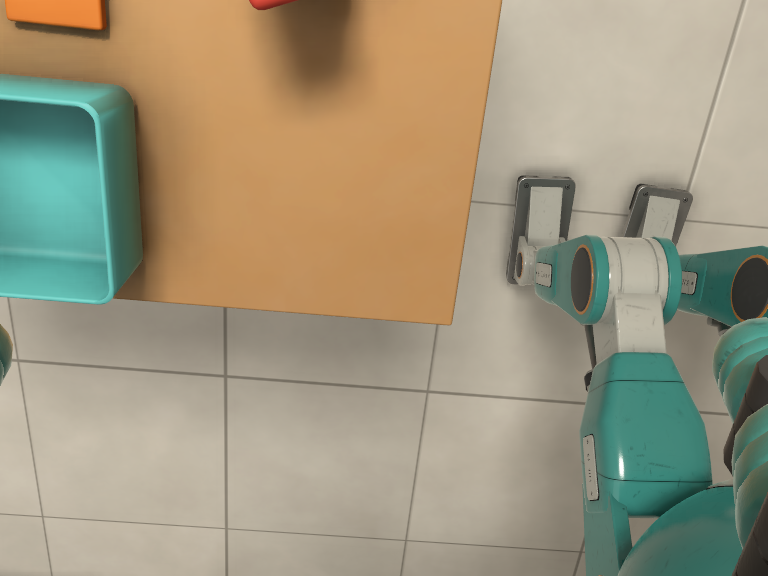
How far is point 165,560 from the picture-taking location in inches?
61.11

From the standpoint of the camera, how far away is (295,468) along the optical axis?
1.44 meters

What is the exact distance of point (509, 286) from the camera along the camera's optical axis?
49.67 inches

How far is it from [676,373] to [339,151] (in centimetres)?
49.9

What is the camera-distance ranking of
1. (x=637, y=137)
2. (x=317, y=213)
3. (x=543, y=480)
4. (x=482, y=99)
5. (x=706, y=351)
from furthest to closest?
1. (x=543, y=480)
2. (x=706, y=351)
3. (x=637, y=137)
4. (x=317, y=213)
5. (x=482, y=99)

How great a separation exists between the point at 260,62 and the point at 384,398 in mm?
1054

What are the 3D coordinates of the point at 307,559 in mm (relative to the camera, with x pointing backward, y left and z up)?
(-1554, 174, -618)

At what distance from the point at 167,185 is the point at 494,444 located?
1144 mm

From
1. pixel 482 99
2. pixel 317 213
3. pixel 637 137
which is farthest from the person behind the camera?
pixel 637 137

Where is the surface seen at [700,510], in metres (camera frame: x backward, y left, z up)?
(-0.530, -0.246, -0.173)

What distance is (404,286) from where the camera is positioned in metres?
0.43

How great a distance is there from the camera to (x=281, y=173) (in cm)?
39.9

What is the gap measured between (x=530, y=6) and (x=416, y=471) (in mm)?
926

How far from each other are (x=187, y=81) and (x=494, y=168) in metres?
0.85

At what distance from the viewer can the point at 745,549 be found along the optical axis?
85 millimetres

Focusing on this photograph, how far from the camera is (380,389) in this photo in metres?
1.36

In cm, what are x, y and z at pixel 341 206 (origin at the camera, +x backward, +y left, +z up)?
(-40.8, 2.5, 4.9)

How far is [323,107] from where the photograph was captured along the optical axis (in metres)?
0.38

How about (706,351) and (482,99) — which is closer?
(482,99)

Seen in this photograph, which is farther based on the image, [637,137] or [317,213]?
[637,137]

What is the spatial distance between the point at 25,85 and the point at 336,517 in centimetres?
130.5

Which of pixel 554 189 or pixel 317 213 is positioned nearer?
pixel 317 213

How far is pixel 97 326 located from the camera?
4.239 ft
